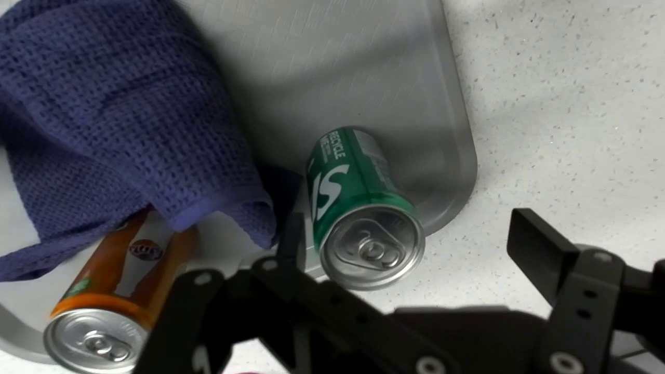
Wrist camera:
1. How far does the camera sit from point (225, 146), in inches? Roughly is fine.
About 7 in.
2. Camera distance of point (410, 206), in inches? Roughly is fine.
8 in or so.
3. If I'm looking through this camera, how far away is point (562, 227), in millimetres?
Approximately 335 mm.
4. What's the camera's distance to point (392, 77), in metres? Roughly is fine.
Close to 0.26 m.
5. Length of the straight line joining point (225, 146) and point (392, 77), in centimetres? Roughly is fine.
Straight line: 13 cm.
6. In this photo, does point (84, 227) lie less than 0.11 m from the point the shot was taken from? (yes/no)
no
